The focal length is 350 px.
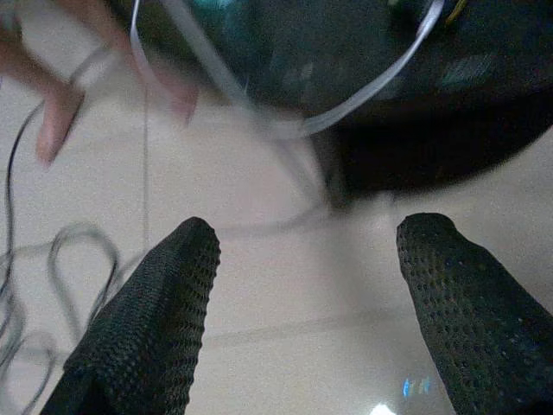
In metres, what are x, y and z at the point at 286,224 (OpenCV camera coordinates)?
(0.019, 0.036, 0.754)

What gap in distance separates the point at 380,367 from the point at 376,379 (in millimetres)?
23

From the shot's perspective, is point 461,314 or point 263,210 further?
point 263,210

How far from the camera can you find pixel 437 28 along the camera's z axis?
0.31m

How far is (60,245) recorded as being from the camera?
0.88 m

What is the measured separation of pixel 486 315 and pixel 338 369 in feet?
2.15

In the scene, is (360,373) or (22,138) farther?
(22,138)

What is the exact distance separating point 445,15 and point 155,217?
2.331 feet

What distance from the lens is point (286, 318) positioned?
0.70 meters

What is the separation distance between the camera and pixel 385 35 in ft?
1.10

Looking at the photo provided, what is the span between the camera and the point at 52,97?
93.3 centimetres

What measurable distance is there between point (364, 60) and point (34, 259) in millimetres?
927

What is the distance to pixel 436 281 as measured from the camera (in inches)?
3.07

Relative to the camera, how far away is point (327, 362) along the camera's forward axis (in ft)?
2.15

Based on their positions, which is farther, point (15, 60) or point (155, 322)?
point (15, 60)

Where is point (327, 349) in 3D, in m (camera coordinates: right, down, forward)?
(0.095, 0.268, 0.662)

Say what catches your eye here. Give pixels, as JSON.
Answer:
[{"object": "white cable", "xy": [374, 88]}]

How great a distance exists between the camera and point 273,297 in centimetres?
71.6
